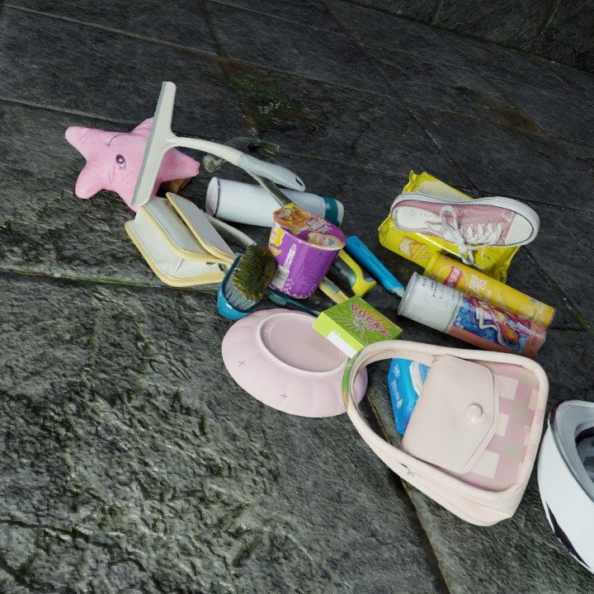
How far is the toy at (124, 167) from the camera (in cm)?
116.2
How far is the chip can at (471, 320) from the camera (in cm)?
114.0
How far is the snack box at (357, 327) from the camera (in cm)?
100.7
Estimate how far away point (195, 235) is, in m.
1.063
